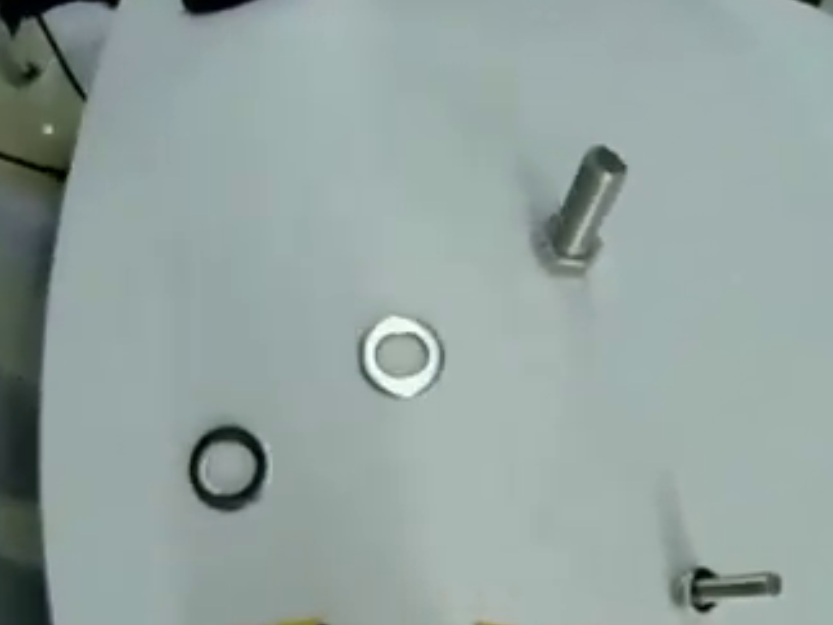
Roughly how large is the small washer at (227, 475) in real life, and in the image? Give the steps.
True span ≈ 3.4 cm
Opposite edges: (227, 425), (227, 510)
Span in pixels = 510 − 425 = 85 px
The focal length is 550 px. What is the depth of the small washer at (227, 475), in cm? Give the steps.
Depth = focal length × true span / span in pixels = 550 × 3.4 / 85 = 22.0 cm
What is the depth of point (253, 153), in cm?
27.0
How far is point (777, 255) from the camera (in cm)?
25.1
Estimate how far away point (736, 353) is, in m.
0.229
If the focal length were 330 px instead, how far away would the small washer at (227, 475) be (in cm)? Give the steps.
Depth = focal length × true span / span in pixels = 330 × 3.4 / 85 = 13.2 cm
